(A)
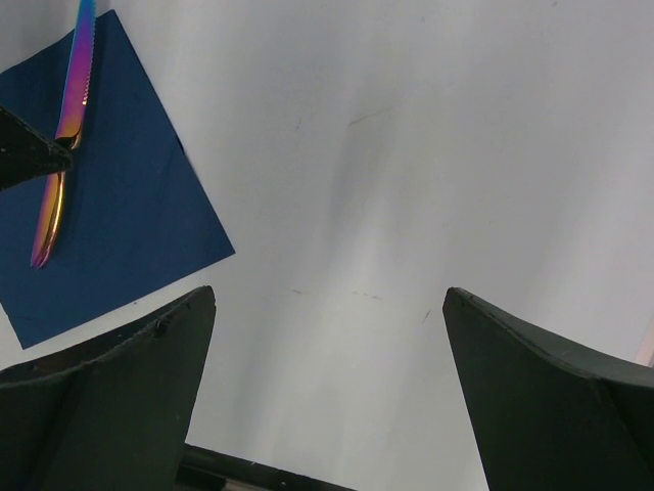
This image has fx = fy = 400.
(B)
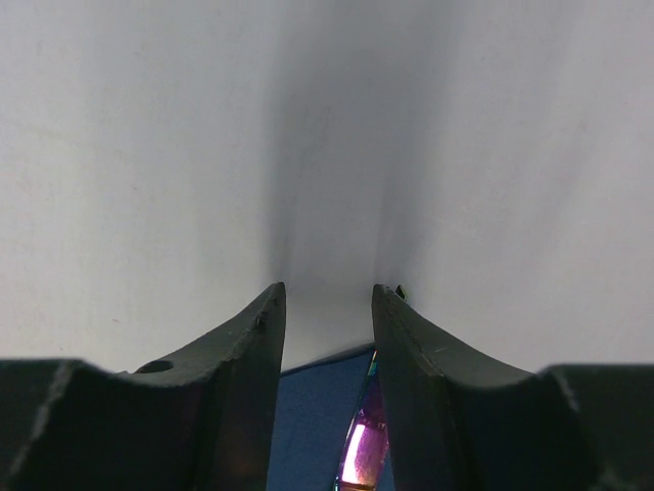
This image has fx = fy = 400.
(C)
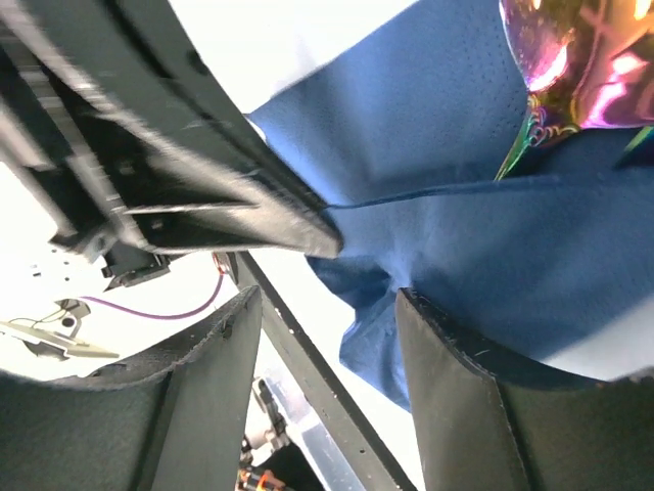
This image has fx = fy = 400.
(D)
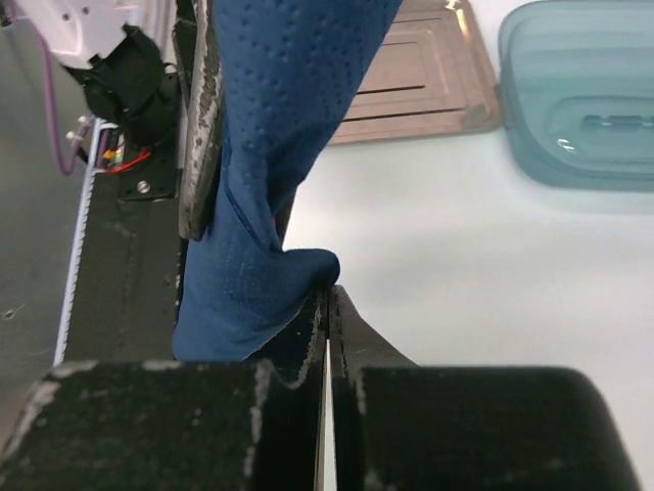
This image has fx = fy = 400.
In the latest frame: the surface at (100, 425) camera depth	3.1 cm
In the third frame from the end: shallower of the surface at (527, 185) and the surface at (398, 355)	The surface at (398, 355)
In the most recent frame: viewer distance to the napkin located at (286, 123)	6.5 cm
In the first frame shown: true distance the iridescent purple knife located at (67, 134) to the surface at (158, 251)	10.8 cm
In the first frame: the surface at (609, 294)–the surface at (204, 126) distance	32.9 cm
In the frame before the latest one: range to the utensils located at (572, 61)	7.4 cm
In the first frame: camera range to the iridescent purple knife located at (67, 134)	29.6 cm
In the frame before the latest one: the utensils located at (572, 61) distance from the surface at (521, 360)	5.8 cm
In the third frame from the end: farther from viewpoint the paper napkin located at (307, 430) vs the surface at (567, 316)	The paper napkin located at (307, 430)
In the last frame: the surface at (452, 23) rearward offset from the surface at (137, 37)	18.1 cm
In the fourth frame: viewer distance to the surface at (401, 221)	46.8 cm
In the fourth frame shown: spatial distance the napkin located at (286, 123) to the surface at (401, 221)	41.3 cm
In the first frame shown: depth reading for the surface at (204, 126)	29.7 cm
